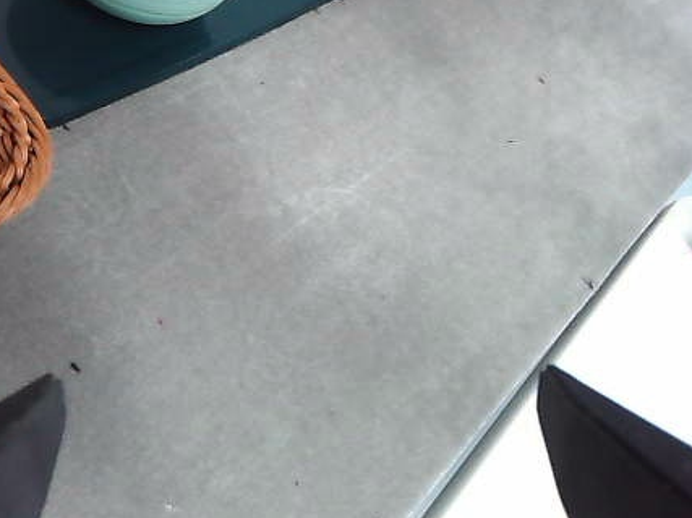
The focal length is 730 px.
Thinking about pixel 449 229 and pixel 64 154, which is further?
pixel 449 229

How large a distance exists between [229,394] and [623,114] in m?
0.39

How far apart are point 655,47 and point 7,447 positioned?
65.1cm

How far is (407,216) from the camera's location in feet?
1.44

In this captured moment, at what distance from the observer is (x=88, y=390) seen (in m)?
0.32

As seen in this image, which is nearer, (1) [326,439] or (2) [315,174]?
(1) [326,439]

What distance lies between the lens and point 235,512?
1.077 ft

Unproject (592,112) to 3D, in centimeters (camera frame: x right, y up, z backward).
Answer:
(18.4, 11.0, -55.9)

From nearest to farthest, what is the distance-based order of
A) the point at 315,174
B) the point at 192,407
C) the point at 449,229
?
the point at 192,407 → the point at 315,174 → the point at 449,229

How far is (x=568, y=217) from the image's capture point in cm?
50.0

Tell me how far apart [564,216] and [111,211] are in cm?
29.8

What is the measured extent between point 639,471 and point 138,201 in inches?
12.10

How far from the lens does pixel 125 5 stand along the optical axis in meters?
0.36

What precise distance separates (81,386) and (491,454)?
0.21 meters

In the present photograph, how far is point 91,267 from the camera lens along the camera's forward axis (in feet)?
1.11

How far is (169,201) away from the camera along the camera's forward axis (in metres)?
0.37

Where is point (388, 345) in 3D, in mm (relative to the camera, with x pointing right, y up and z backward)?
(22, -46, -397)

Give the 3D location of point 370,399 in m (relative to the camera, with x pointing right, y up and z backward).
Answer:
(0.012, -0.071, -0.380)

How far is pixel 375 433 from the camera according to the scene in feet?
1.23

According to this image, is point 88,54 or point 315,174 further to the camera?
point 315,174

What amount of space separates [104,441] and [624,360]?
0.32m

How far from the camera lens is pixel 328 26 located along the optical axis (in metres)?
0.47

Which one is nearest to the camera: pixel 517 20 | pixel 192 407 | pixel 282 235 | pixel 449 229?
pixel 192 407
